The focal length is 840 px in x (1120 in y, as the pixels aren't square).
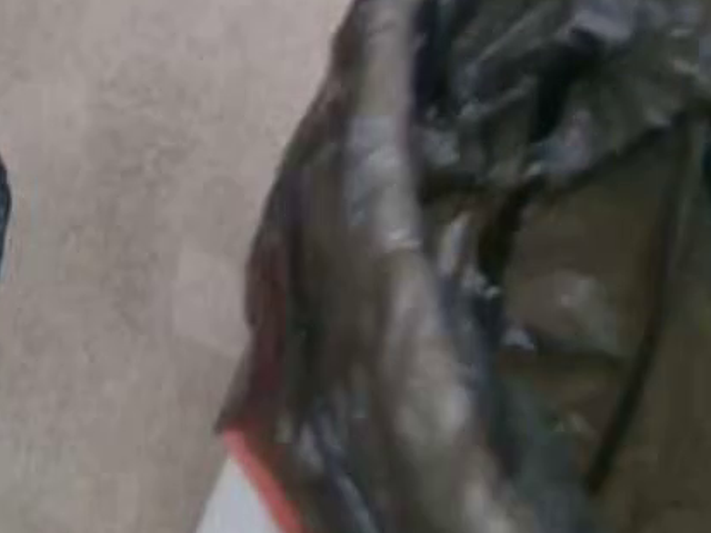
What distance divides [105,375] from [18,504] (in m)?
0.062

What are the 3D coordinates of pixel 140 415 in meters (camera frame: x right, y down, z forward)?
(-0.101, 0.052, 0.395)

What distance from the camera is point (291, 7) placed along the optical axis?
59.0 cm

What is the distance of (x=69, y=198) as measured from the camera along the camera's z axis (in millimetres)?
432

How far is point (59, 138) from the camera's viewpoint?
445 millimetres

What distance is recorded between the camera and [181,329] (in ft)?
1.398

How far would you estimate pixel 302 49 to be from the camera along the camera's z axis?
1.869 feet

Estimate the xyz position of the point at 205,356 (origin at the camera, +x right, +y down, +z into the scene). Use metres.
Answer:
(-0.075, 0.033, 0.423)

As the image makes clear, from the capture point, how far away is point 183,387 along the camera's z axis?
41.0 centimetres

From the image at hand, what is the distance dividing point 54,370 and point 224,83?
0.191 metres

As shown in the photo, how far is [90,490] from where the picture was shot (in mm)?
368

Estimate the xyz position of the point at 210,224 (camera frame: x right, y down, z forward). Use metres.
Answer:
(-0.081, -0.018, 0.467)

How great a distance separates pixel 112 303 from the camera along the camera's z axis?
417 mm

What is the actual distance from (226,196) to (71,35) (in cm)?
11.9

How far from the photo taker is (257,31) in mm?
561

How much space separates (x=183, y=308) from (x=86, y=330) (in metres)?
0.051
